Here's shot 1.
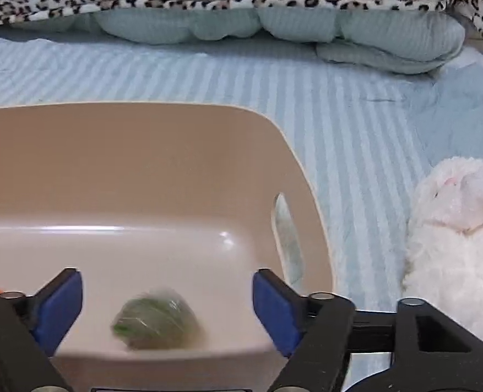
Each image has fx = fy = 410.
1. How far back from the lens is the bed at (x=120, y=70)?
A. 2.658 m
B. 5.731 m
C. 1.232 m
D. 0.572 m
D. 0.572 m
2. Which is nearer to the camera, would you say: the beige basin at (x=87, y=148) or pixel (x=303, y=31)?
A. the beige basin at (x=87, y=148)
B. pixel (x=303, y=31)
A. the beige basin at (x=87, y=148)
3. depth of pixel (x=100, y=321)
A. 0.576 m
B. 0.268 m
B. 0.268 m
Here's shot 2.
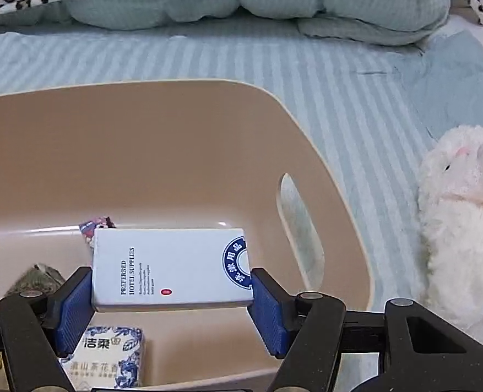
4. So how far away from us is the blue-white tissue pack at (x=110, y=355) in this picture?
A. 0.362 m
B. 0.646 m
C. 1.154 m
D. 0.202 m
D. 0.202 m
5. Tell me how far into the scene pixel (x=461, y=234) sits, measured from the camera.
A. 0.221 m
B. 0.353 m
A. 0.221 m
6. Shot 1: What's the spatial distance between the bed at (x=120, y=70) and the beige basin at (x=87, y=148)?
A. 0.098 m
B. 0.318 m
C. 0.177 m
B. 0.318 m
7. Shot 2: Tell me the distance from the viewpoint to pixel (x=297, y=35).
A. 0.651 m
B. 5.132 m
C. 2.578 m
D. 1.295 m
A. 0.651 m
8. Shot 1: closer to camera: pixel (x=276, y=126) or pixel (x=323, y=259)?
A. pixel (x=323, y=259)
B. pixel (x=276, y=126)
A. pixel (x=323, y=259)
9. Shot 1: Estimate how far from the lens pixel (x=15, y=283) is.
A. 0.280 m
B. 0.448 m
A. 0.280 m
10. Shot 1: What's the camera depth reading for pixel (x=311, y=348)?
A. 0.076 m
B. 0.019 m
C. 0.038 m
A. 0.076 m
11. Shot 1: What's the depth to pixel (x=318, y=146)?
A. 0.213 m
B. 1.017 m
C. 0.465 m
C. 0.465 m
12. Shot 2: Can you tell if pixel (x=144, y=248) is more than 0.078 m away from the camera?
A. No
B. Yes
B. Yes
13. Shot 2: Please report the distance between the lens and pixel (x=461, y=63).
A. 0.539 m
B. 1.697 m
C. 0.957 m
A. 0.539 m
